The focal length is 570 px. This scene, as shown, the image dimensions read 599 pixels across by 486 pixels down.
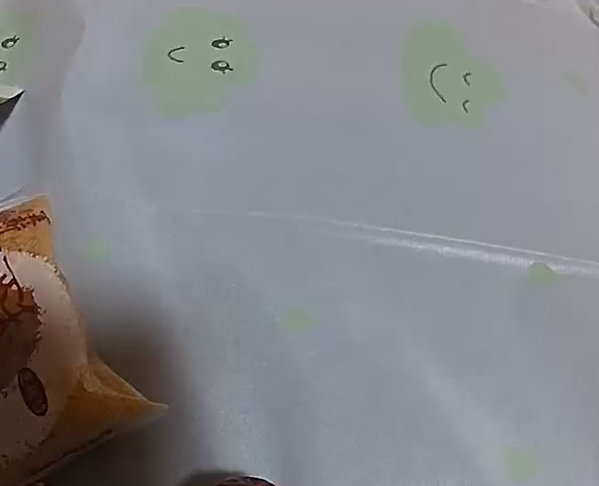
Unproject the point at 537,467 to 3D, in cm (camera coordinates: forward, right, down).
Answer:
(13.5, 6.7, 5.7)

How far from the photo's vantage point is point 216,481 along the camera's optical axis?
12.3 cm

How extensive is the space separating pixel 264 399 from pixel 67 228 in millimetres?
77

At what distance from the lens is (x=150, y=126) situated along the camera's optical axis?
18.3cm

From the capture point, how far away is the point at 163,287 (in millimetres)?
150

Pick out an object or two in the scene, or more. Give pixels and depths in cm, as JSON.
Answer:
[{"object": "desk", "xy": [432, 206], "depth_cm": 17.9}]

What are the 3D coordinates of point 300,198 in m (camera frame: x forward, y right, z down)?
(0.173, 0.000, -0.014)

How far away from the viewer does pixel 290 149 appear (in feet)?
0.603

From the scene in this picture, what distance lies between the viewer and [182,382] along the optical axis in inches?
5.36

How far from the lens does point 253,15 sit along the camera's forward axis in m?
0.224

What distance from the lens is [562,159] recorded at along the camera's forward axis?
0.203m

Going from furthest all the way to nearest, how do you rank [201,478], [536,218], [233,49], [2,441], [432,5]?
[432,5], [233,49], [536,218], [201,478], [2,441]

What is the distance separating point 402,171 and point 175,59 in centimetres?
9.3

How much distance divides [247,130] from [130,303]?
7.3 centimetres

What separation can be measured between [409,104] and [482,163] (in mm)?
35

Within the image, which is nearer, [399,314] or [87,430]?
[87,430]

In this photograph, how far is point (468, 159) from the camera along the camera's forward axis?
19.3 centimetres

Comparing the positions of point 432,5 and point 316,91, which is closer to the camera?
point 316,91
